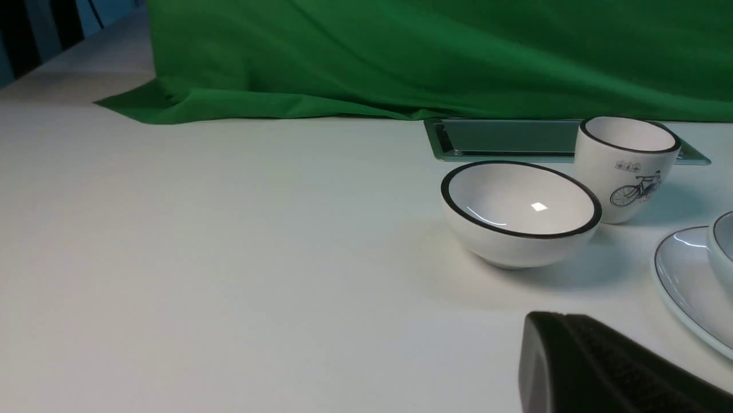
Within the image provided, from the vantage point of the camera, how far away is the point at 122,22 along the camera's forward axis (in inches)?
42.38

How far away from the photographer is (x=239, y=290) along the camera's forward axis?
1.206 feet

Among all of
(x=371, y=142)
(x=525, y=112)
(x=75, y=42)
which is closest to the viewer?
(x=371, y=142)

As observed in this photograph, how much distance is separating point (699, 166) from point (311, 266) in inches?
17.44

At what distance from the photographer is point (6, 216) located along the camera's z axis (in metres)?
0.441

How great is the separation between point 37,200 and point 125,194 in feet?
0.241

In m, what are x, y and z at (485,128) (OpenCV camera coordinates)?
(0.142, -0.102, 0.629)

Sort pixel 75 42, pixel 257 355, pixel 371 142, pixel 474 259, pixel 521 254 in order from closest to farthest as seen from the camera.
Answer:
pixel 257 355 → pixel 521 254 → pixel 474 259 → pixel 371 142 → pixel 75 42

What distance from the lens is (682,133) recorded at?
633 millimetres

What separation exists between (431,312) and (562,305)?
0.092 meters

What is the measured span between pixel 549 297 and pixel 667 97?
431mm

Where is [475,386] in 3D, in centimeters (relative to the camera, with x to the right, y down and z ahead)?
(6.2, 10.1, 30.1)

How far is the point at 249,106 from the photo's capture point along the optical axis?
2.067 feet

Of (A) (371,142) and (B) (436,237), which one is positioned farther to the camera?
(A) (371,142)

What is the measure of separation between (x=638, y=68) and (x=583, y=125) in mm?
272

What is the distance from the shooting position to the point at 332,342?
1.072 feet

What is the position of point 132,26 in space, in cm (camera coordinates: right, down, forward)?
(-47.5, -37.7, 104.8)

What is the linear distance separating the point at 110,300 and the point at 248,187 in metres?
0.174

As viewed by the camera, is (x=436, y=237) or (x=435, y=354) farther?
(x=436, y=237)

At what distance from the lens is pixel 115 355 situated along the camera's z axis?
314 millimetres

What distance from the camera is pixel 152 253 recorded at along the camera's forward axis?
15.81 inches

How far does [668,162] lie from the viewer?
0.406 metres

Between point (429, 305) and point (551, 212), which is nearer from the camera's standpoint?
point (429, 305)
